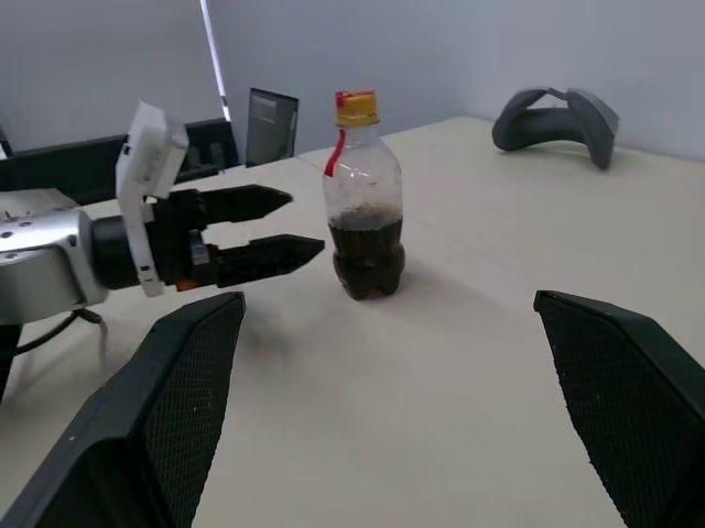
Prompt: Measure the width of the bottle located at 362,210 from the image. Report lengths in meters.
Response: About 0.060m.

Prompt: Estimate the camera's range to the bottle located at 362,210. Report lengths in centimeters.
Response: About 32.6cm.

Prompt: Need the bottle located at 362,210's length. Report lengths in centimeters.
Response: About 16.0cm.

